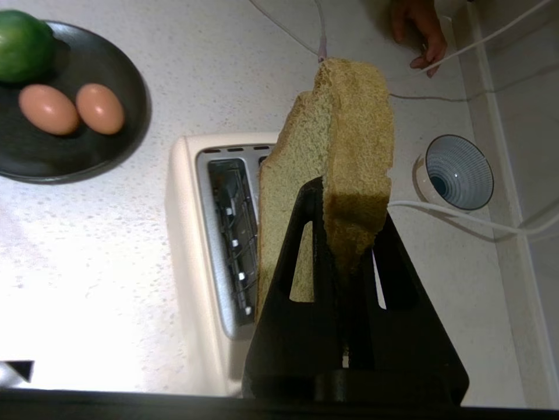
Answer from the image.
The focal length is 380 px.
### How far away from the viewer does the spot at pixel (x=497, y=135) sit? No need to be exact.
approximately 60 cm

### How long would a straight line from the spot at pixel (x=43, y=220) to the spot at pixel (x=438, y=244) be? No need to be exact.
approximately 50 cm

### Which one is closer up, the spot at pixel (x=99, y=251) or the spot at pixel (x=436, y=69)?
the spot at pixel (x=99, y=251)

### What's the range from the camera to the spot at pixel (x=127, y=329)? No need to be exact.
approximately 39 cm

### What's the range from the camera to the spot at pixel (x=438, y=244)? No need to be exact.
approximately 54 cm

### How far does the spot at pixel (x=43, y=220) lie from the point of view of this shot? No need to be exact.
approximately 40 cm

